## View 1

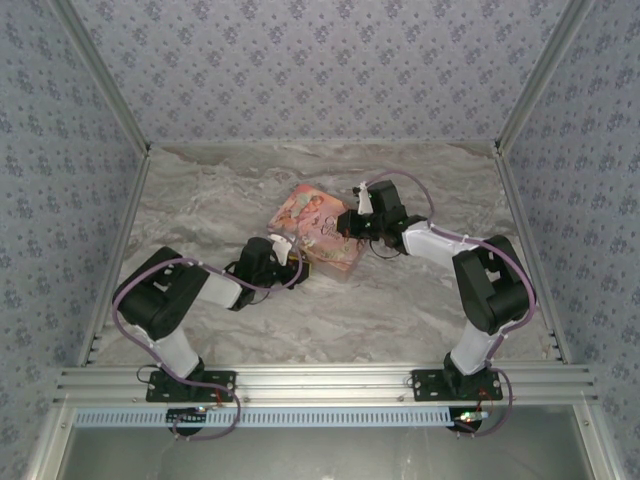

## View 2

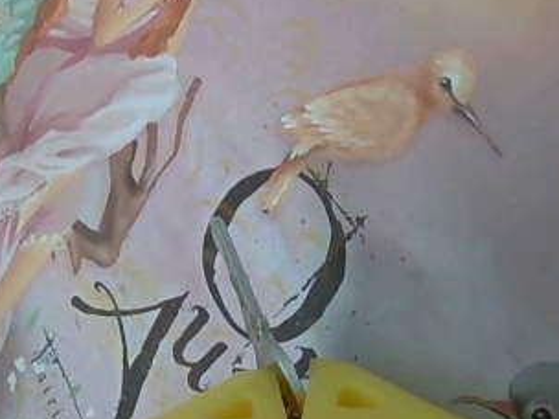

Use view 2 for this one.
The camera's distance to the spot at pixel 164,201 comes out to 0.124 meters.
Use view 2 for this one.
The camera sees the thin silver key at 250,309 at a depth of 0.112 meters.
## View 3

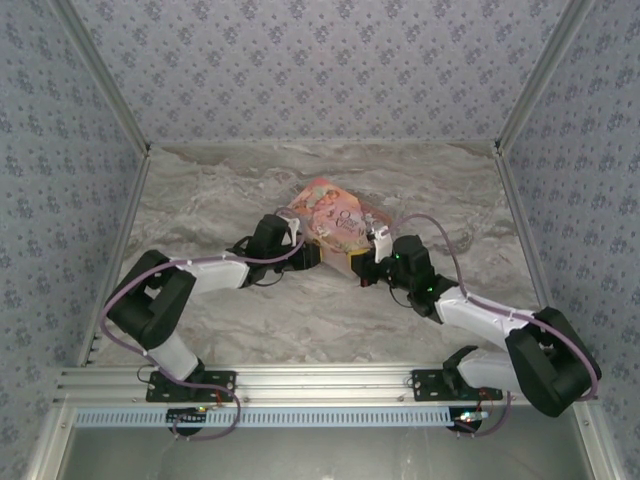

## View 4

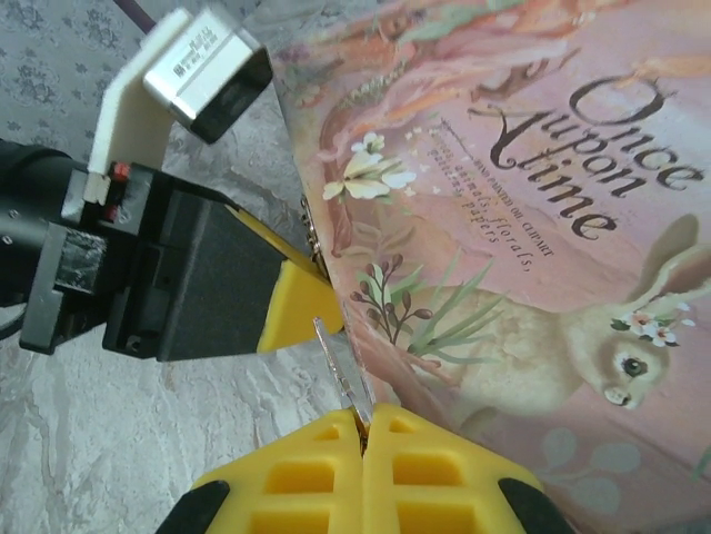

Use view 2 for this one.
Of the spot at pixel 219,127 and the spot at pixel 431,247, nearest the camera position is the spot at pixel 431,247.
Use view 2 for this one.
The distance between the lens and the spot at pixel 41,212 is 0.145 meters.
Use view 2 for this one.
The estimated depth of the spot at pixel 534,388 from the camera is 0.086 meters.
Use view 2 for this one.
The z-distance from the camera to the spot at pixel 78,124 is 0.140 meters.
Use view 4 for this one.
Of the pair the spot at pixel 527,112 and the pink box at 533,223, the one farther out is the spot at pixel 527,112.
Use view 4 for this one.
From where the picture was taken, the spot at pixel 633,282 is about 0.114 meters away.
